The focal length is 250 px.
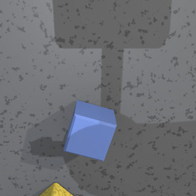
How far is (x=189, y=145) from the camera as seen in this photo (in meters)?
0.21

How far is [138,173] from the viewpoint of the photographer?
0.22m

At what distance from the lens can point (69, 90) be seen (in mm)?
197

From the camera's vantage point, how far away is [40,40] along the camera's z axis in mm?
184

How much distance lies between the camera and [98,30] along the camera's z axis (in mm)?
182

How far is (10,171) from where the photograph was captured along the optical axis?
22.1 cm

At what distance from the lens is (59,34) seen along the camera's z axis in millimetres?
182

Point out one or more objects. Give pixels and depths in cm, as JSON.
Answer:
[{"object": "block", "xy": [90, 130], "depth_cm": 17.5}]

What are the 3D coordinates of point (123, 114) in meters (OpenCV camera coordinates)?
(0.021, 0.013, 0.205)

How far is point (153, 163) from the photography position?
0.22 meters
